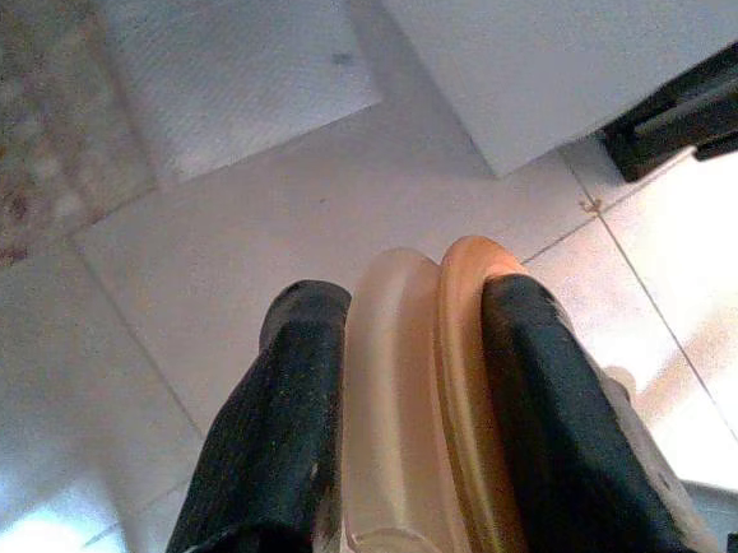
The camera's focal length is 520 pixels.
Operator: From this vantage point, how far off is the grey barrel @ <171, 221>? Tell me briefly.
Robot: The camera can't see the grey barrel from here.
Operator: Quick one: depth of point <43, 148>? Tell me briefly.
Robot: About 25.2 inches from the camera.
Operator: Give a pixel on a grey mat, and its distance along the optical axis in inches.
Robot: <231, 61>, 25.5 inches
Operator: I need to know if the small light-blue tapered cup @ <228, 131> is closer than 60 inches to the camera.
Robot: I'd need a view that shows the small light-blue tapered cup, and this one doesn't.
